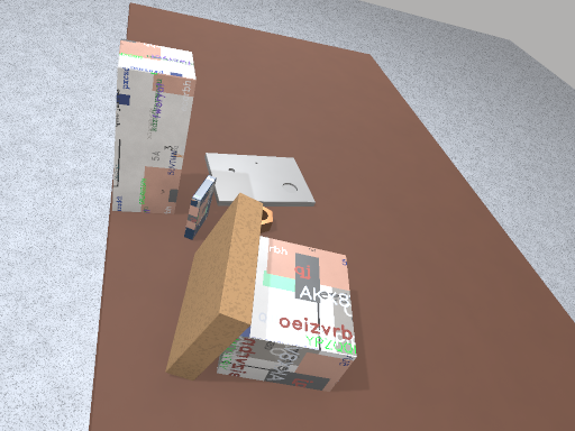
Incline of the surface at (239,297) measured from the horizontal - 16 deg
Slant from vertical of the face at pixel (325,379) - 0 deg
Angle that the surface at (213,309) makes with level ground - 74 deg
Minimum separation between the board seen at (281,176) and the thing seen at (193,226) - 1 inch
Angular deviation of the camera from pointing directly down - 50 deg
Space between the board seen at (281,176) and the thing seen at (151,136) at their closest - 2 inches
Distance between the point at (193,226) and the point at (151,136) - 4 inches
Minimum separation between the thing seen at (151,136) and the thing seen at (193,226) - 1 inch
